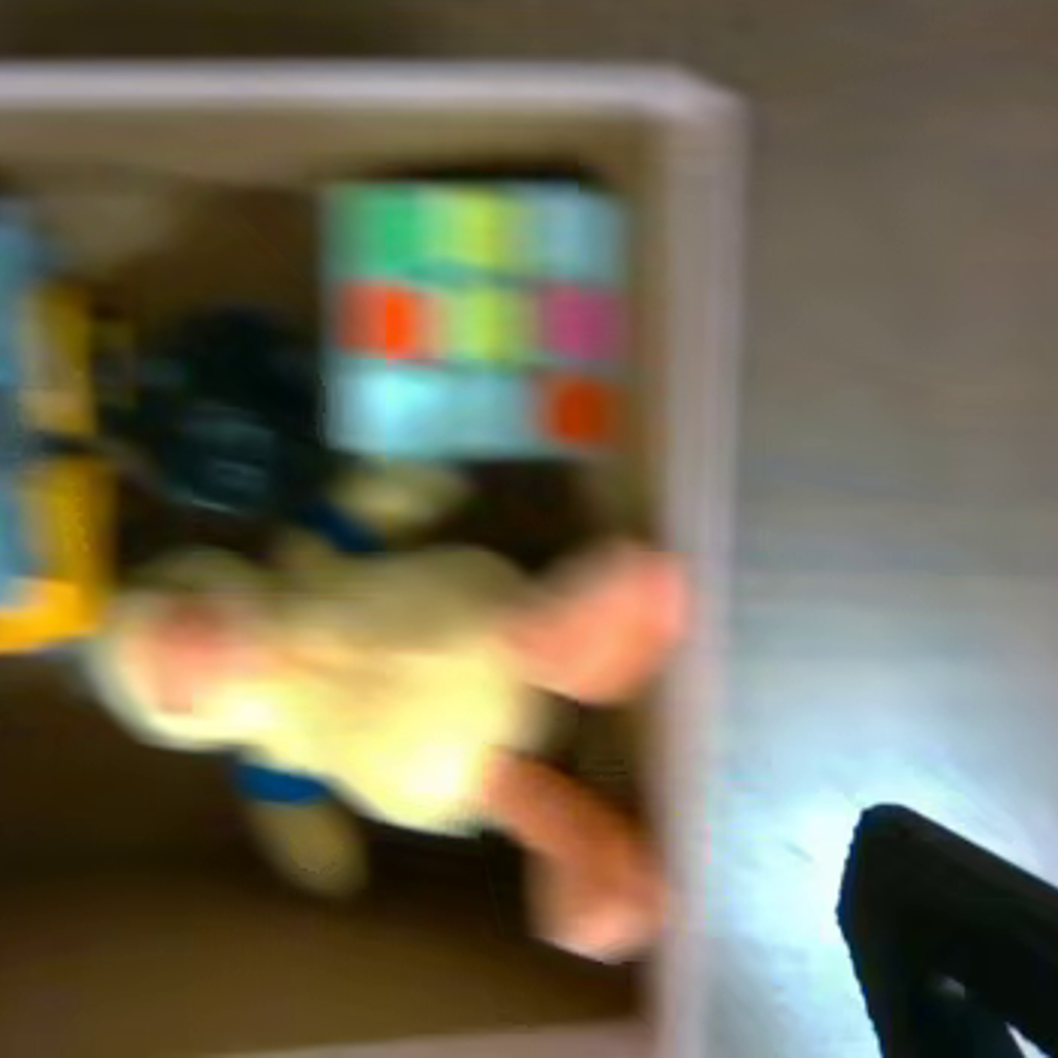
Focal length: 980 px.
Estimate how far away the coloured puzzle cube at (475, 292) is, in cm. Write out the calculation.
True size ≈ 5.8 cm
Edge pixels: (474, 183), (478, 458)
Size in the image = √((478 - 474)² + (458 - 183)²) = 275 px
Depth = focal length · true size / size in the image = 980 · 5.8 / 275 = 20.7 cm
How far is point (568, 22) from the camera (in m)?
0.258
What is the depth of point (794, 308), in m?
0.275
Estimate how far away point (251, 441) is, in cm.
24.0
